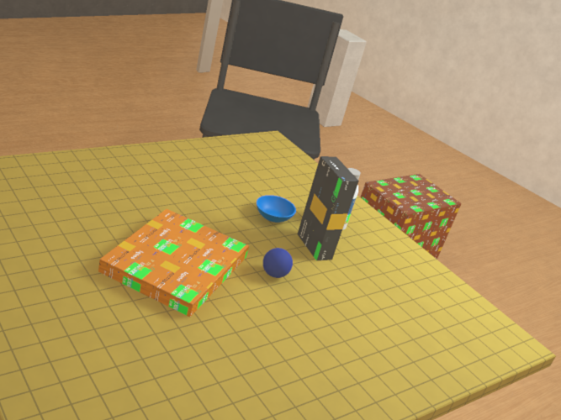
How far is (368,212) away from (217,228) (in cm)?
39.7

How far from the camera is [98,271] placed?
1172 millimetres

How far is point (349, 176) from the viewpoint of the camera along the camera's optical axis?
1289 mm

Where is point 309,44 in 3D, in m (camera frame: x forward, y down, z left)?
(2.589, -0.632, -0.109)

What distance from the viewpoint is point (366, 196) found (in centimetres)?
264.4

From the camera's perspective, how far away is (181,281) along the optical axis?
1.158m

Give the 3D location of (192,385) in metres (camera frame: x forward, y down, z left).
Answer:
(1.004, 0.263, 0.132)

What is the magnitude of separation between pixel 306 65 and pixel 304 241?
138.0cm

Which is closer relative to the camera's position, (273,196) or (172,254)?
(172,254)

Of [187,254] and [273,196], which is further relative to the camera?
[273,196]

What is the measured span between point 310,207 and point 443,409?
1.547 feet

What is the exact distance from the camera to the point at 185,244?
1.256 m

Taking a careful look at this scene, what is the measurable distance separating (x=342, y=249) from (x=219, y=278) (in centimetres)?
32.6

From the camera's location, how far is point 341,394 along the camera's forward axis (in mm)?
1063

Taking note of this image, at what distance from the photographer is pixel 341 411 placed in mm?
1033

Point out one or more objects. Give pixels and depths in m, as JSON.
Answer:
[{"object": "box", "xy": [174, 261], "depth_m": 1.202}, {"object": "bowl", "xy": [275, 208], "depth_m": 1.489}, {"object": "ball", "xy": [277, 263], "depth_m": 1.247}]

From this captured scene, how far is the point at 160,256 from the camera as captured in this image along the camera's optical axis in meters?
1.205
